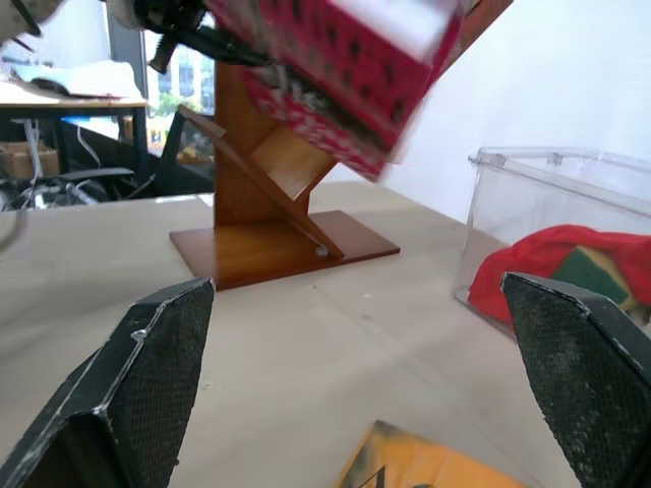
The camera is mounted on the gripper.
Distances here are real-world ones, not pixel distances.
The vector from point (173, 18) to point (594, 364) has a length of 34.8 centimeters.
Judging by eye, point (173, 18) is 30.5 centimeters from the camera.
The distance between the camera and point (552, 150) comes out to 51.1 centimeters.
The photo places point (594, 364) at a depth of 6.7 centimeters.
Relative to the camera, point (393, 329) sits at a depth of 42.5 centimeters.
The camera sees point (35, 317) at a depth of 38.8 centimeters.
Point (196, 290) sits 9.2 centimeters from the camera.
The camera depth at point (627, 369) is 6.1 centimeters.
